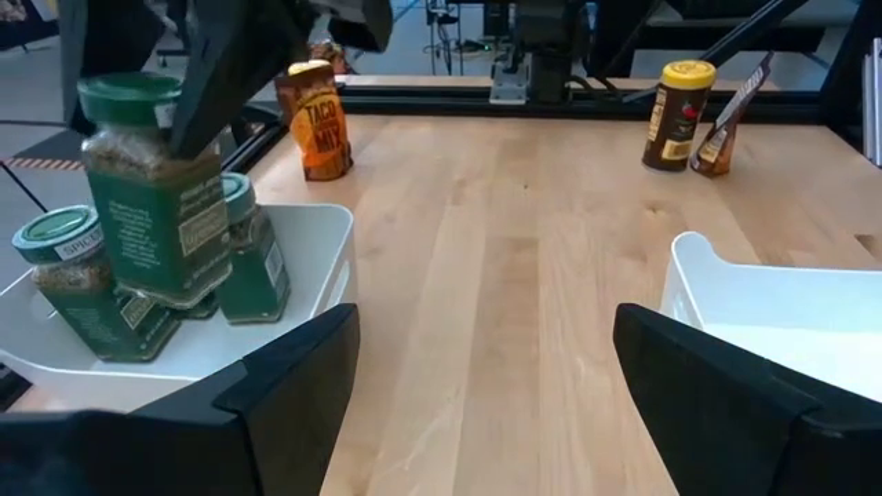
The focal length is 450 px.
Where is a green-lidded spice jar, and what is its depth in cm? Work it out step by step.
Position in the image: (157, 192)
Edge pixels: (131, 74), (186, 307)
Apparent size = sqrt((186 - 131)**2 + (307 - 74)**2) = 239 px
Real size ~ 10.8 cm
Distance from the camera = focal length * real size / apparent size = 450 * 10.8 / 239 = 20.3 cm
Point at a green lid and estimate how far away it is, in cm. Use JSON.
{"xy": [62, 234], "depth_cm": 25.7}
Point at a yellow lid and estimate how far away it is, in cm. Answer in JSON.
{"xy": [686, 75], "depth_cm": 43.6}
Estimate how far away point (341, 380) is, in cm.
9.3
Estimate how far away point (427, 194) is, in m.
0.48
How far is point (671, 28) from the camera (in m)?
0.79
